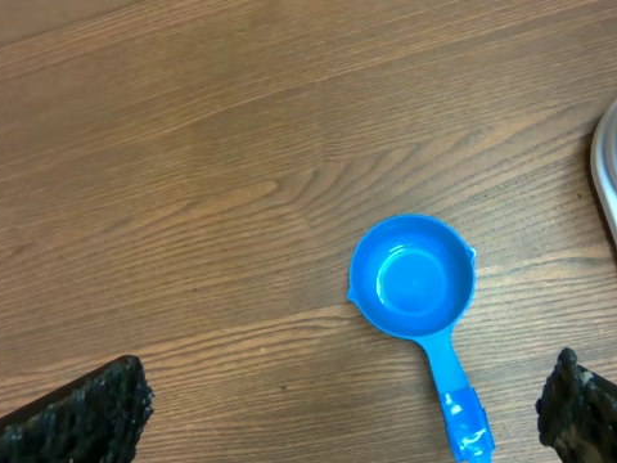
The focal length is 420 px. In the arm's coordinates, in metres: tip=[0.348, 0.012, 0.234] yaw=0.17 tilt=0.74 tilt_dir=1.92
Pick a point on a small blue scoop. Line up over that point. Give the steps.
Small blue scoop: pixel (411, 283)
Going straight down, the gripper lands at: (399, 359)
Error right in the picture ≈ 0.011 m
Error up in the picture ≈ 0.059 m
Picture right, in the arm's axes = (cos(yaw), sin(yaw)) = (cos(0.17), sin(0.17)) = (0.986, 0.169)
Picture up, in the arm's axes = (-sin(yaw), cos(yaw)) = (-0.169, 0.986)
Move = error right × picture right + error up × picture up = 0.011 × (0.986, 0.169) + 0.059 × (-0.169, 0.986) = (0.001, 0.060) m
Target = tip + move = (0.348, 0.012) + (0.001, 0.060) = (0.349, 0.072) m
Length of the move = √(0.001² + 0.060²) = 0.060 m
Lined up to begin with (within 0.02 m)? 0.060 ≥ 0.02, so no
